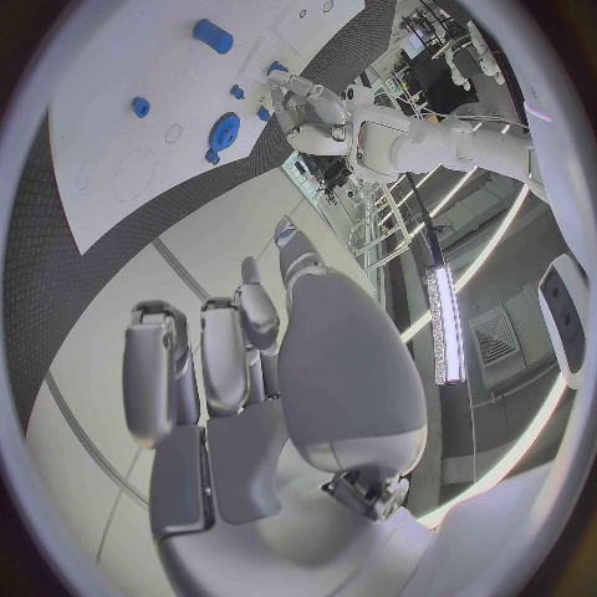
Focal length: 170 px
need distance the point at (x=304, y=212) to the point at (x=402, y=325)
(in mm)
Straight line: 2318 mm.
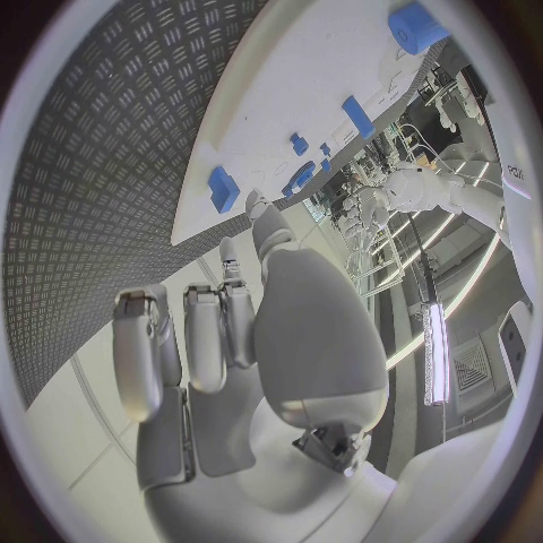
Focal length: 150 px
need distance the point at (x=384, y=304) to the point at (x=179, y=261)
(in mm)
Straight line: 3525 mm.
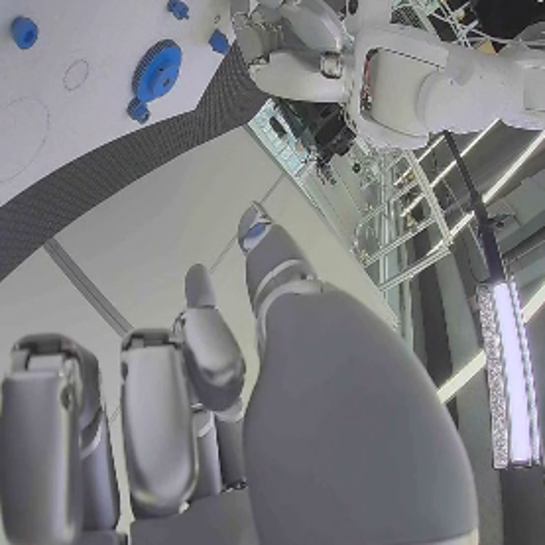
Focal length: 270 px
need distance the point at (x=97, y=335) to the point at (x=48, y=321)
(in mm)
Straight line: 167 mm.
